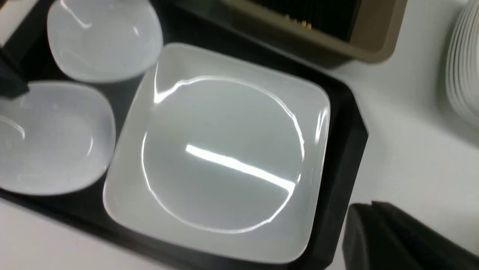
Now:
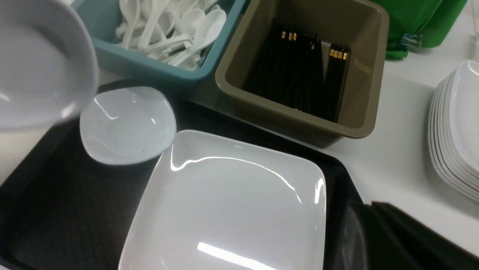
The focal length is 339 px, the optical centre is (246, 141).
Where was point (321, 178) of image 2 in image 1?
[326, 107]
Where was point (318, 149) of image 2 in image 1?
[324, 71]
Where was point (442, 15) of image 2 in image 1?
out of view
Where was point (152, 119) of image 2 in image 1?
[135, 29]
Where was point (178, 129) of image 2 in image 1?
[165, 42]
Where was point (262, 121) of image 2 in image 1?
[263, 36]
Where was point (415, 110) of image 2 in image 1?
[437, 27]
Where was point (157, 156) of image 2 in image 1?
[140, 76]
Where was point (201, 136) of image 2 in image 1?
[193, 52]
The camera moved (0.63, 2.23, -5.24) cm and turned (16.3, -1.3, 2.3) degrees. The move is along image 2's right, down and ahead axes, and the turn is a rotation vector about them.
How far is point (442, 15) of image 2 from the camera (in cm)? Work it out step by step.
In image 1: out of view, so can't triangulate
Depth ~ 62.3 cm
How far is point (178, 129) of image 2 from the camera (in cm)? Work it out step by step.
In image 1: (165, 42)
Lens distortion: small
Corrected for the turn = (165, 42) rotated by (-16.3, 1.3, -2.3) degrees = (174, 144)
Parallax in y = 144 - 129 = 15 px
Pixels from centre = 144 - 141 = 3 px
Depth = (focal length * move down - pixels from centre * move ahead) / parallax = (339 * 2.23 - 3 * (-5.24)) / 15 = (755.97 - (-15.72)) / 15 = 771.69 / 15 = 51.4 cm
